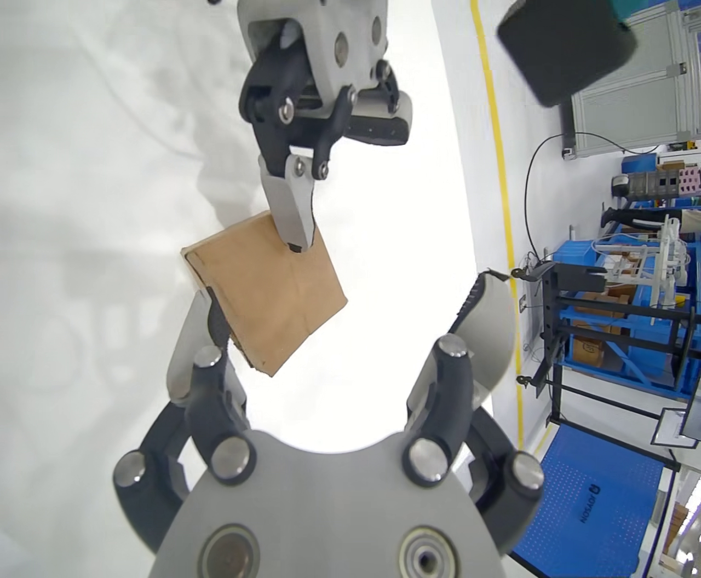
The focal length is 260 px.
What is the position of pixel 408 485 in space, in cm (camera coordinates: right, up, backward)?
(1.6, -4.6, -5.8)

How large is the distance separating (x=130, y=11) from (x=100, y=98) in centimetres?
6.8

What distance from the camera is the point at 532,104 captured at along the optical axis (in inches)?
73.86

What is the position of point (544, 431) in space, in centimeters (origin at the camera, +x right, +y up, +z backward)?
(245.6, -177.8, -292.9)

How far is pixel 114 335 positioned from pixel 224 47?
0.241m

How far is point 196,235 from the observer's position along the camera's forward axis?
0.213m

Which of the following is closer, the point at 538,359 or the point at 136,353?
the point at 136,353

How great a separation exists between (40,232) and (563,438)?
4.158 metres

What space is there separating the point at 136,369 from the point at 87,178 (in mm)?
144

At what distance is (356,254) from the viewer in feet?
0.981

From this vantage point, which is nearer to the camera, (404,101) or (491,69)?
(404,101)

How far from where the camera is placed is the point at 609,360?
224.1 cm

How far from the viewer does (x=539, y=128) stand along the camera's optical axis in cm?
198.1

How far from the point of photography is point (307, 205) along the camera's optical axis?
0.142 meters

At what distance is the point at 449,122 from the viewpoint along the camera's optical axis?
35.0 cm

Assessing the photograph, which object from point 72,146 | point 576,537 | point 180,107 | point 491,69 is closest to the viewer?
point 72,146

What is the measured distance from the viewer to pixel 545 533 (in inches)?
79.01

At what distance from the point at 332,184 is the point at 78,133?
0.646 feet

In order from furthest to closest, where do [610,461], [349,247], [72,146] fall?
[610,461] → [349,247] → [72,146]

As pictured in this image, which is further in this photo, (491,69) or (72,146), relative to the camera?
(491,69)

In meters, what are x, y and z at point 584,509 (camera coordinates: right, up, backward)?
(2.216, -2.035, -2.057)

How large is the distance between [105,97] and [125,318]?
158 mm

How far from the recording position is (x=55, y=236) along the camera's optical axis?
0.168 meters
